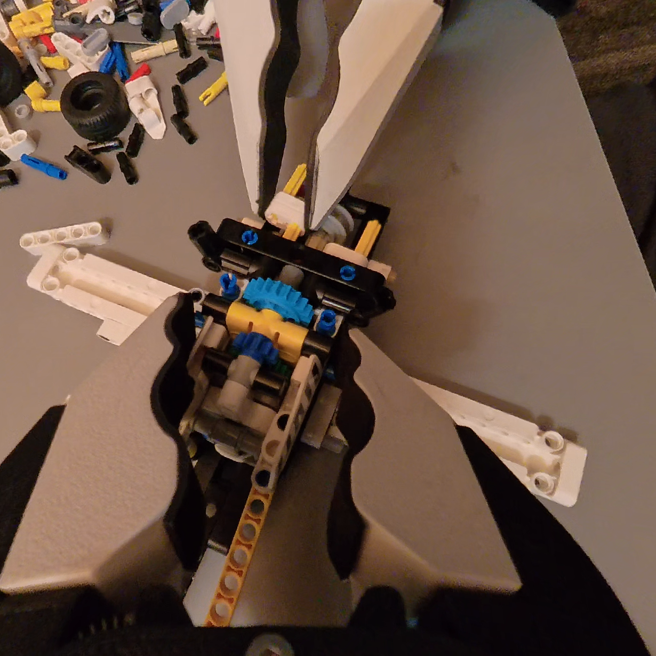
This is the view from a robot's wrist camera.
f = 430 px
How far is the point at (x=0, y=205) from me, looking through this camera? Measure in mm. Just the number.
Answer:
201
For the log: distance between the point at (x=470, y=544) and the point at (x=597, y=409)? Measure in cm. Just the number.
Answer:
13.5
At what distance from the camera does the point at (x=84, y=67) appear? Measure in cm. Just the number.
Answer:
21.7
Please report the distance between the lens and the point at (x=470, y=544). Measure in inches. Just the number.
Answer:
2.7
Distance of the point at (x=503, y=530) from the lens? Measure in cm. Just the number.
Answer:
7.1
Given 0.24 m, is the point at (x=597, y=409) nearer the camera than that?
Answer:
Yes
